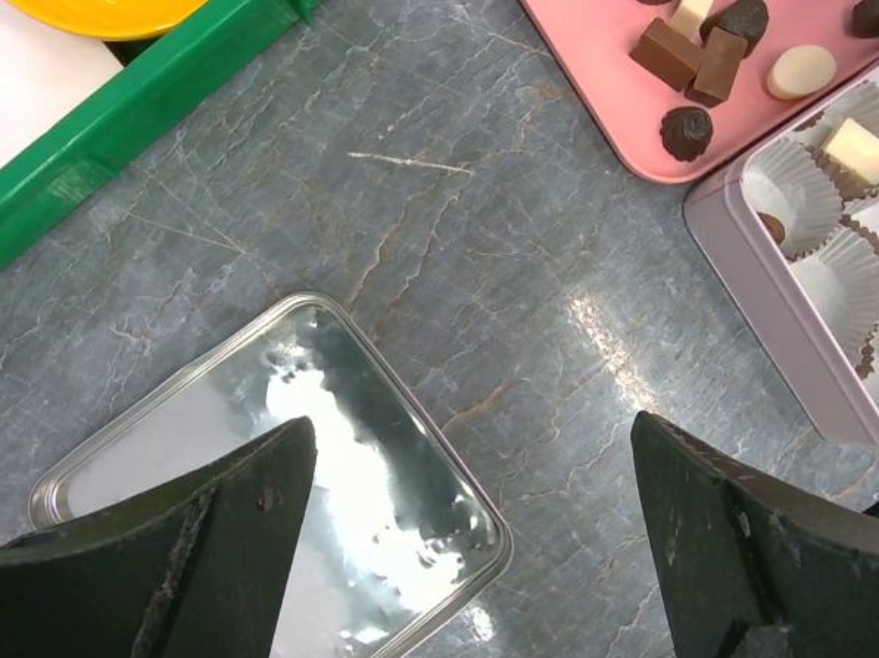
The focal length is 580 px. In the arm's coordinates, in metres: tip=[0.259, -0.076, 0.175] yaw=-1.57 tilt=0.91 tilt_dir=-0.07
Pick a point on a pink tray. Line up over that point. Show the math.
Pink tray: at (591, 36)
Going straight down, the gripper lands at: (451, 396)
Offset right in the image ≈ 0.078 m
Offset up in the image ≈ 0.199 m
Image right, in the arm's axes = (cos(yaw), sin(yaw)) = (cos(-1.57), sin(-1.57)) = (0.001, -1.000)
Image up, in the arm's axes = (-sin(yaw), cos(yaw)) = (1.000, 0.001)
Move = offset right * image right + offset up * image up = 0.078 * (0.001, -1.000) + 0.199 * (1.000, 0.001) = (0.199, -0.078) m
Goal = tip + move = (0.259, -0.076) + (0.199, -0.078) = (0.458, -0.154) m
Distance to move = sqrt(0.199^2 + (-0.078)^2) = 0.214 m
Lined up before moving (within 0.02 m)? 0.214 >= 0.02, so no
